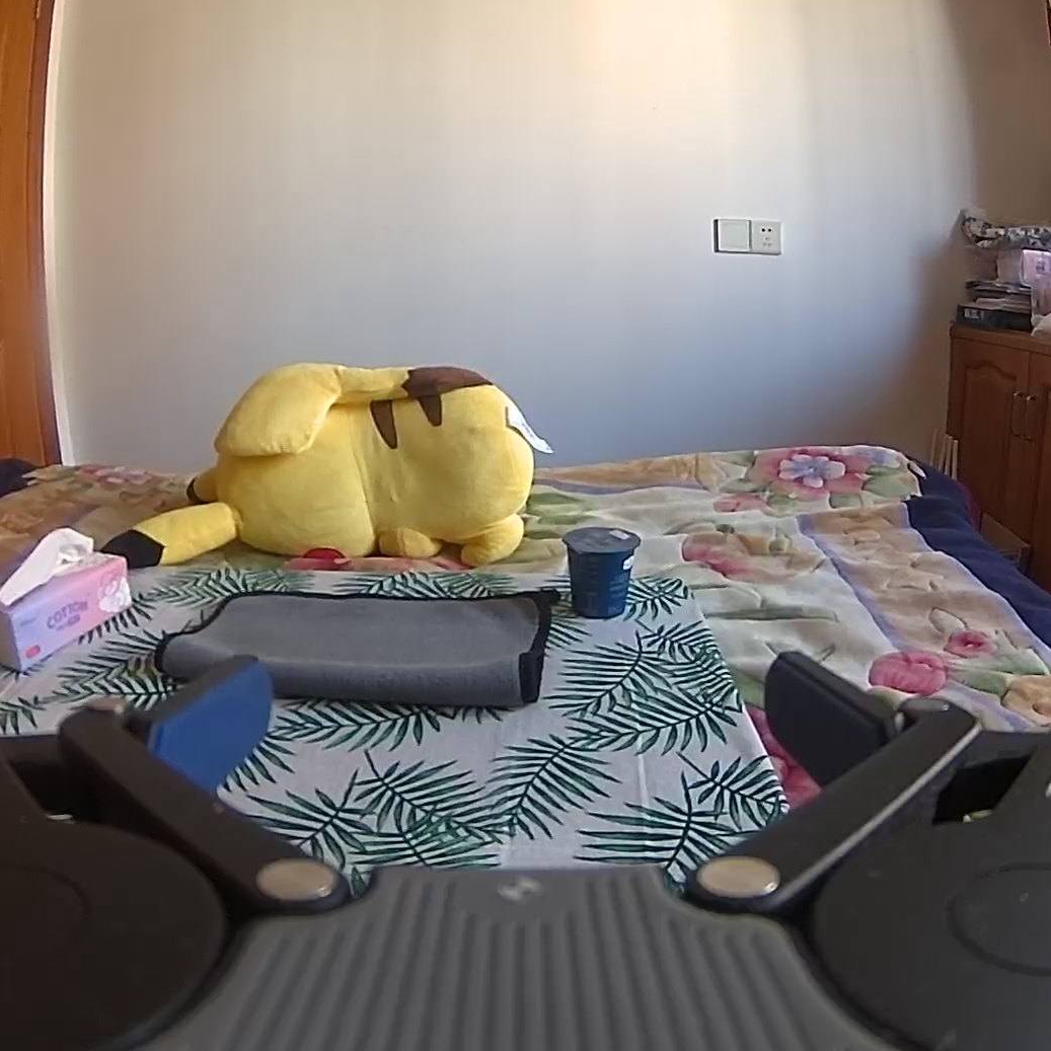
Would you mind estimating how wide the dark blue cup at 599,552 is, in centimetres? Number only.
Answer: 5.3
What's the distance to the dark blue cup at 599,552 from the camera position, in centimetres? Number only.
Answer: 63.0
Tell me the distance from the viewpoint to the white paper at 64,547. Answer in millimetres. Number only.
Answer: 588
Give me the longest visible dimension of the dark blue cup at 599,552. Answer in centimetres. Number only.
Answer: 7.9
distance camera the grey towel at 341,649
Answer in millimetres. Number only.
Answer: 563
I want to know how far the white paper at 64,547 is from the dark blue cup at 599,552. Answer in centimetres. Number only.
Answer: 48.1
